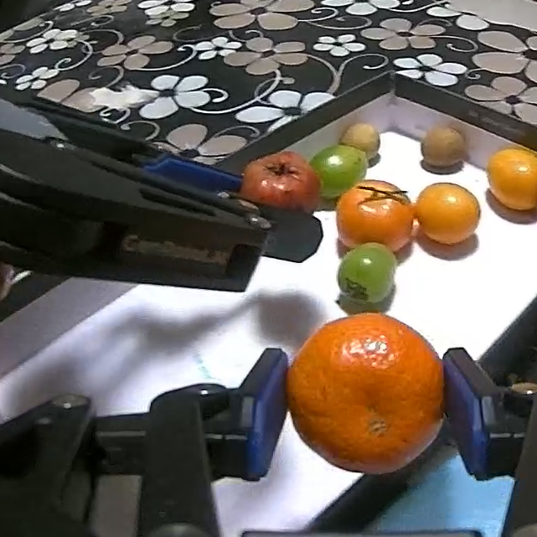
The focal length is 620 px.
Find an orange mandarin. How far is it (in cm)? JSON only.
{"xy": [365, 391], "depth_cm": 13.1}
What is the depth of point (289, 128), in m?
0.349
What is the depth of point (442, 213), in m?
0.307
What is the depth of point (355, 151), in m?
0.351
